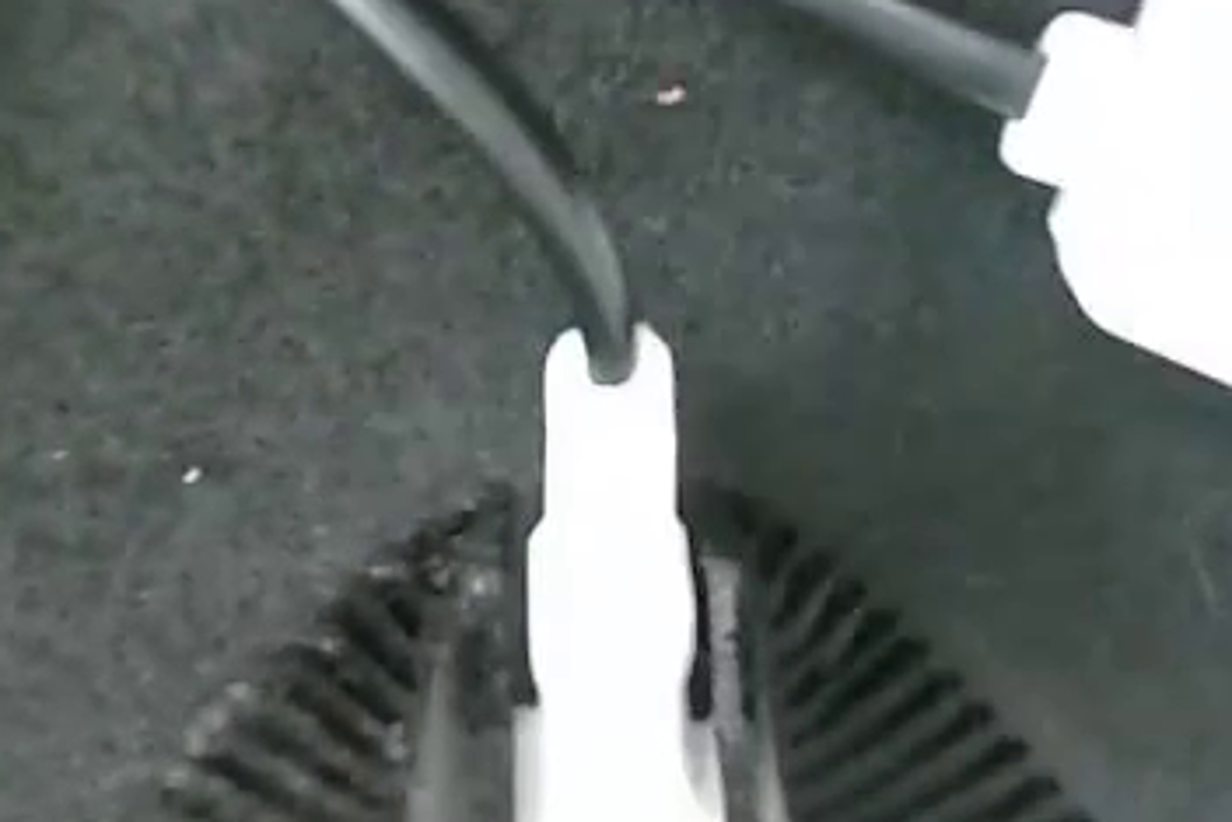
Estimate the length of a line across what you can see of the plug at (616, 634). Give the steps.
Physical span ≈ 1.3 cm
Opposite edges: (526, 634), (698, 634)
Span in the image = 698 - 526 = 172 px
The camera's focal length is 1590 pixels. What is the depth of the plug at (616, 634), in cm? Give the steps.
Depth = focal length · physical span / span in the image = 1590 · 1.3 / 172 = 12.0 cm
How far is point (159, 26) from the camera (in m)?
0.122
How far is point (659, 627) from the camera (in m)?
0.116
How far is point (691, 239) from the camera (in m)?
0.129
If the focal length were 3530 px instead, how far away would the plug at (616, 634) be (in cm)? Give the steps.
Depth = focal length · physical span / span in the image = 3530 · 1.3 / 172 = 26.7 cm
